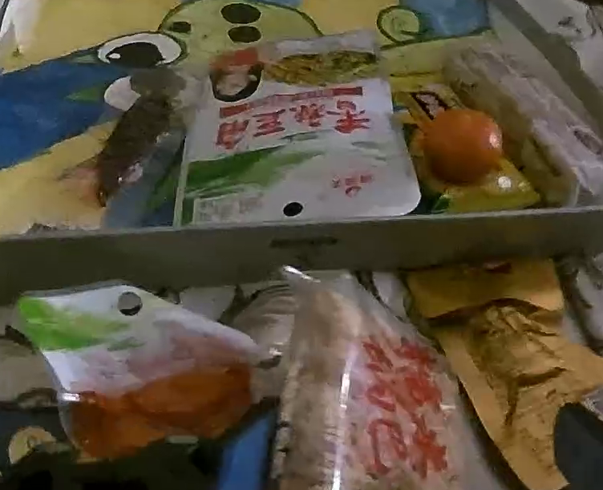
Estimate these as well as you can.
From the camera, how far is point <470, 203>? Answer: 24.5 cm
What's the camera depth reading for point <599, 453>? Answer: 9.7 cm
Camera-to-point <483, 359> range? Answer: 21.2 cm
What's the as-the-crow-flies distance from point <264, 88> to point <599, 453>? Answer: 23.1 cm
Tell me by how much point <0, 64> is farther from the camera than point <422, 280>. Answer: 6.8 cm
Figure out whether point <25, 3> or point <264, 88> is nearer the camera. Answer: point <264, 88>
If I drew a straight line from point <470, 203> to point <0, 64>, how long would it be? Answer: 26.8 cm
